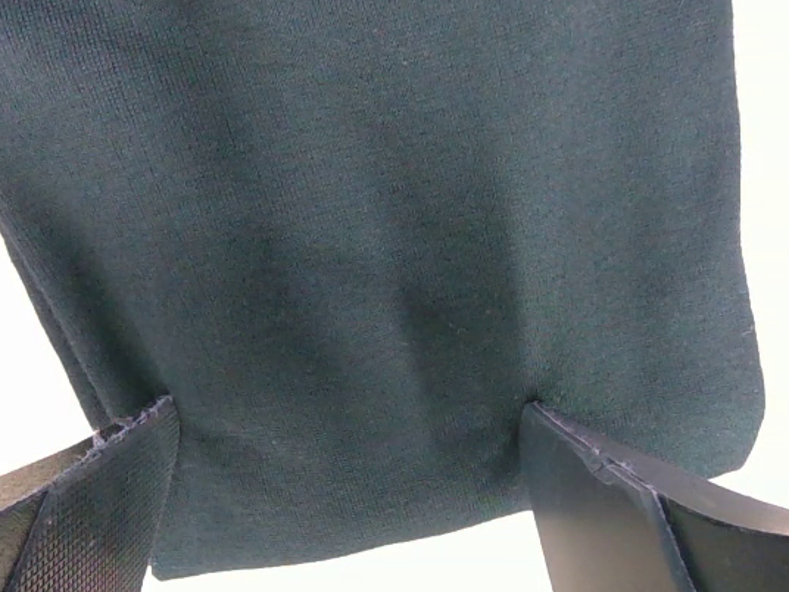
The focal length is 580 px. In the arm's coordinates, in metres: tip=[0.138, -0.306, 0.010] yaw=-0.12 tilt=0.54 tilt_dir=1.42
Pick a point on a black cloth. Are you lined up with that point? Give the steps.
Black cloth: pixel (365, 223)
Spot straight below the gripper: (352, 418)
Gap right in the picture: about 0.002 m
Gap up in the picture: about 0.052 m
Picture right, in the arm's axes = (cos(yaw), sin(yaw)) = (cos(-0.12), sin(-0.12)) = (0.993, -0.120)
Picture up, in the arm's axes = (-sin(yaw), cos(yaw)) = (0.120, 0.993)
Move = gap right * picture right + gap up * picture up = 0.002 * (0.993, -0.120) + 0.052 * (0.120, 0.993) = (0.008, 0.051) m
New position = tip + move = (0.138, -0.306) + (0.008, 0.051) = (0.146, -0.255) m
Length of the move = sqrt(0.008^2 + 0.051^2) = 0.052 m
Lined up (within 0.02 m)? 0.052 >= 0.02, so no
